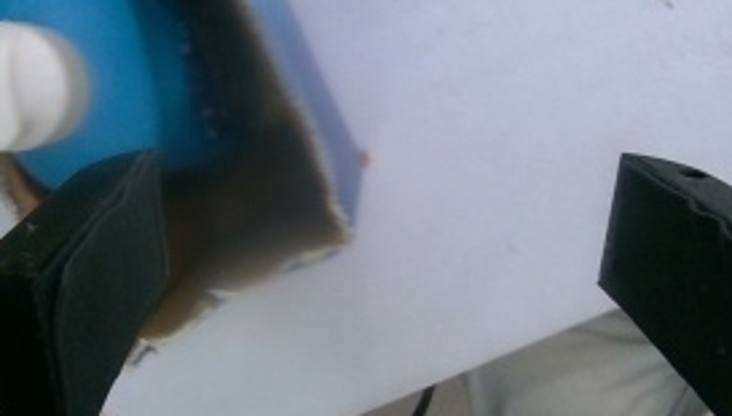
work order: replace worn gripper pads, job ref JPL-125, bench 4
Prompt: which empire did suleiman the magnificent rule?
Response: the ottoman empire

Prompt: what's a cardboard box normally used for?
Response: it's used for storing, packing or shipping things.

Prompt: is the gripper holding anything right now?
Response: no, nothing between the jaws

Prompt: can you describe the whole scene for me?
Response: two dark gripper jaws are open over a white tabletop. on the left there's an open cardboard box with a blue item with a white top inside it. past the table's edge at the bottom you can see some greyish fabric and a bit of black cable.

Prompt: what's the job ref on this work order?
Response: JPL-125

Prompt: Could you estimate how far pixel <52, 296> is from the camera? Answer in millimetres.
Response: 65 millimetres

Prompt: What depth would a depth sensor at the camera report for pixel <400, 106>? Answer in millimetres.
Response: 331 millimetres

